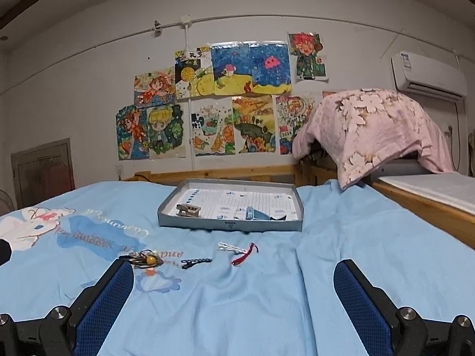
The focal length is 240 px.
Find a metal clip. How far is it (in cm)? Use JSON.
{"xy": [188, 210], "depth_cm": 57.9}
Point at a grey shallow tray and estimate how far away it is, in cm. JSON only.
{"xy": [230, 225], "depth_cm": 53.9}
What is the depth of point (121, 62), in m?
1.424
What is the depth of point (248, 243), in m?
0.481
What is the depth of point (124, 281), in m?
0.094
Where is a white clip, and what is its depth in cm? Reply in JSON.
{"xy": [230, 248], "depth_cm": 44.7}
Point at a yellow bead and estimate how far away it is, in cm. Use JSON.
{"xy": [148, 260], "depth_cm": 40.4}
